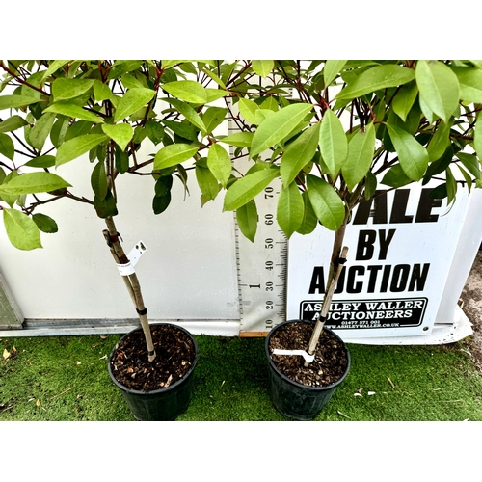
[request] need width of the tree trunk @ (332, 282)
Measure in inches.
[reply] Around 0.9 inches.
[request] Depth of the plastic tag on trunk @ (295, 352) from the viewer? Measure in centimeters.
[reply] Around 183.6 centimeters.
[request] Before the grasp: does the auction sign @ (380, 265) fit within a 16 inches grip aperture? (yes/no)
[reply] No.
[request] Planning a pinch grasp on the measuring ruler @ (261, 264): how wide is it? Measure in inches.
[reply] Around 7.8 inches.
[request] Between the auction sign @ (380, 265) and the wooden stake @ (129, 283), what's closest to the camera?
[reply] The wooden stake.
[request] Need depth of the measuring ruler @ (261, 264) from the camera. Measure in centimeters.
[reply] Around 212.1 centimeters.
